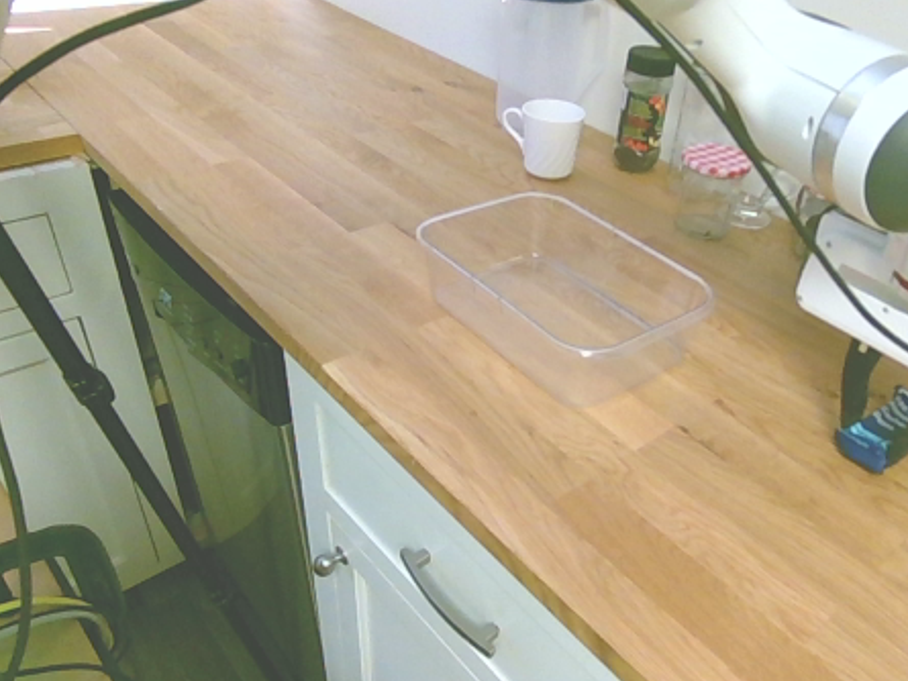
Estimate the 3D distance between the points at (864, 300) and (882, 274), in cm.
2.7
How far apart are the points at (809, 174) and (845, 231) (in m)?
0.13
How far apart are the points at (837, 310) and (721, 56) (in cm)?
24.0
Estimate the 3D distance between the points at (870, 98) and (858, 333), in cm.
22.6
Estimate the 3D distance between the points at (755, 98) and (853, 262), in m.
0.16
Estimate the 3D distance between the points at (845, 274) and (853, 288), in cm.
1.3
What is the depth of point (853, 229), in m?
0.60
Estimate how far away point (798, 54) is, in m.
0.49
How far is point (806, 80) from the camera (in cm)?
47.4
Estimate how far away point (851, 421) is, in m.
0.66
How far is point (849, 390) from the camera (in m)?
0.65
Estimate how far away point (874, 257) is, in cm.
58.4
